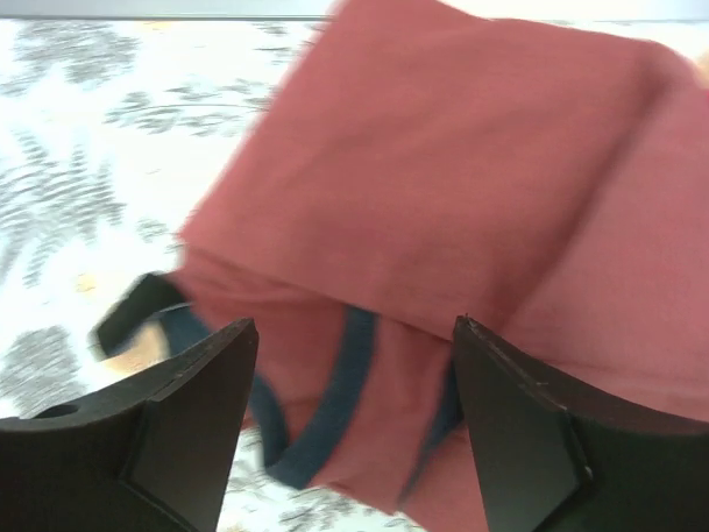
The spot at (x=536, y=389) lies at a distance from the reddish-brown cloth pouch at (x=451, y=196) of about 12.2 centimetres.
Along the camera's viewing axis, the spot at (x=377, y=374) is 20.6 centimetres out.
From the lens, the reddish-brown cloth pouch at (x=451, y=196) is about 19.6 centimetres away.
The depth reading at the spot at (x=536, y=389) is 8.6 centimetres.
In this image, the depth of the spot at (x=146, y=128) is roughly 25.5 centimetres.
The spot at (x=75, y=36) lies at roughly 26.4 centimetres from the camera.
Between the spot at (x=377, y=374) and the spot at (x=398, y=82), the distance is 12.9 centimetres.
